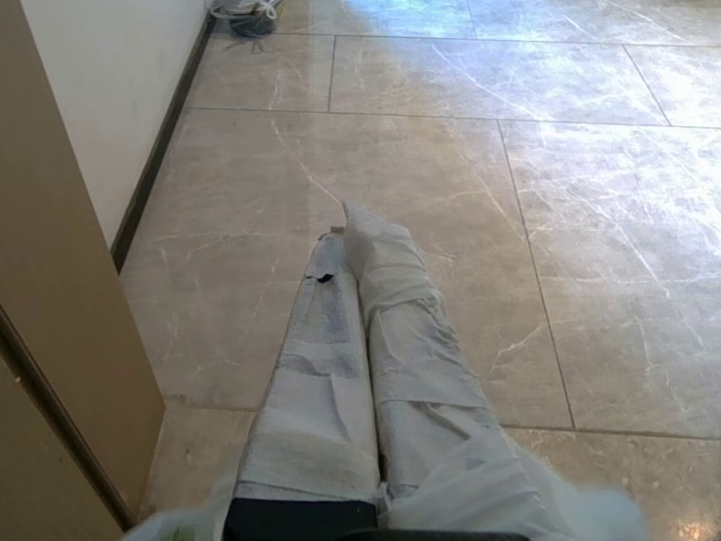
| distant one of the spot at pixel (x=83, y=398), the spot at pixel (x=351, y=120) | The spot at pixel (x=351, y=120) |
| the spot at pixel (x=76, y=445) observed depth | 21.8 in |
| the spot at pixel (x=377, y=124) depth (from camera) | 55.7 in |
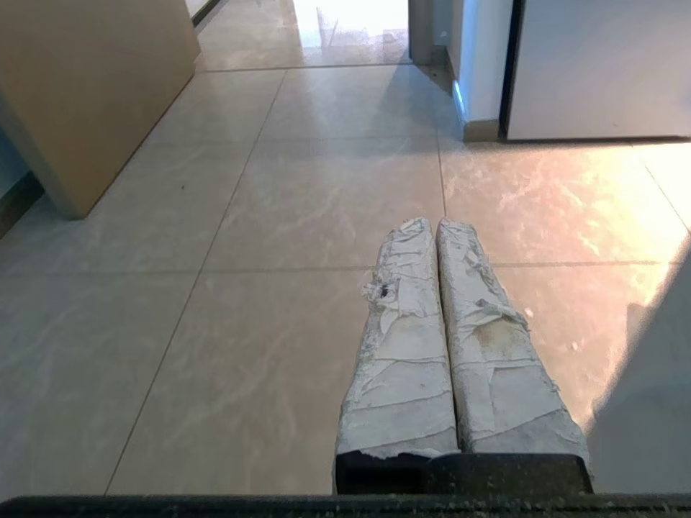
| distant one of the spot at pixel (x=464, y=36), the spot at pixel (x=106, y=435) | The spot at pixel (x=464, y=36) |
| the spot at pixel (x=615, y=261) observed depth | 41.0 in |
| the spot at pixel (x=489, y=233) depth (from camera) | 45.3 in |
